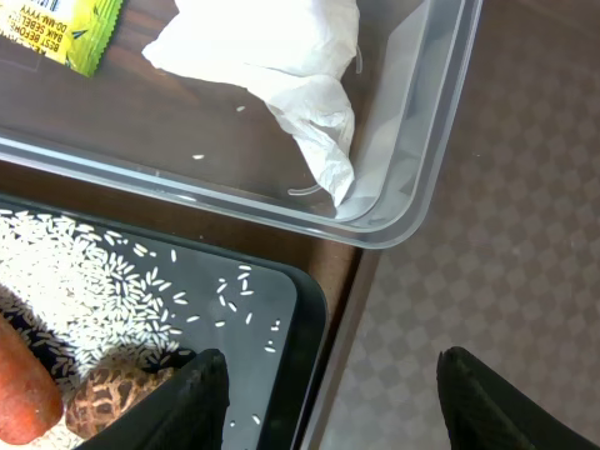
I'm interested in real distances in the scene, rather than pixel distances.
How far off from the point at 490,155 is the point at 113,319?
233 mm

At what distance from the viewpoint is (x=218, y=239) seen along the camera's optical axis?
0.226 metres

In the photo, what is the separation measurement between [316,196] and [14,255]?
15.5cm

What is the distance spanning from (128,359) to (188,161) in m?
0.108

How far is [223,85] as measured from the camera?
0.222 m

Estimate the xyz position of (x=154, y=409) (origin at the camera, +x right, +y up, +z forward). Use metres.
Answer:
(-0.023, -0.030, 0.067)

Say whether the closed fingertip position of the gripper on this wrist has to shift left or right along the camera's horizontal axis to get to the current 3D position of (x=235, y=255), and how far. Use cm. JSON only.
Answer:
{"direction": "left", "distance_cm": 4.2}

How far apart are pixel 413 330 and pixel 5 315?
216 mm

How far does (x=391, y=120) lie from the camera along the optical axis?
18.1 cm

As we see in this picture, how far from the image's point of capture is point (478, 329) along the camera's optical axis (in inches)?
9.57

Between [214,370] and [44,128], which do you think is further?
[44,128]

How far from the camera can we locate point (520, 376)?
0.813ft

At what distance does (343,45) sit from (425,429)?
0.741ft

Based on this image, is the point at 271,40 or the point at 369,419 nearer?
the point at 271,40

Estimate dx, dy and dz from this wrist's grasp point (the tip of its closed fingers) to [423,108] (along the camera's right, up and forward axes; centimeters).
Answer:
(4.0, 7.9, 5.7)

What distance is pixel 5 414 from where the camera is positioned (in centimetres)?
18.9

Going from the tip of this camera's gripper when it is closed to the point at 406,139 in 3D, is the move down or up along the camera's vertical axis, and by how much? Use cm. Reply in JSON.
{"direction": "up", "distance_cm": 6.8}

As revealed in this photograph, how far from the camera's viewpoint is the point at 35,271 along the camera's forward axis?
0.213m

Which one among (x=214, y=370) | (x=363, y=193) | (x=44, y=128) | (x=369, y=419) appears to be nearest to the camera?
(x=214, y=370)

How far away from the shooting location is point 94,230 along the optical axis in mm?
216

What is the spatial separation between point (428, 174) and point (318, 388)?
14.9cm

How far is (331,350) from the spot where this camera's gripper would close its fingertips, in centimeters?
14.4

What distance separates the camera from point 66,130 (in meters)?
0.215

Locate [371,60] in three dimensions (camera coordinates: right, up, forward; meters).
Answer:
(0.041, 0.094, 0.230)

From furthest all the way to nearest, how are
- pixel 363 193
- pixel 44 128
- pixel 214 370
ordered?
pixel 44 128, pixel 363 193, pixel 214 370

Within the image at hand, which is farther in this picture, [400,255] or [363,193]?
[400,255]

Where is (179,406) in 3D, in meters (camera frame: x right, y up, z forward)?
(-0.020, -0.031, 0.070)
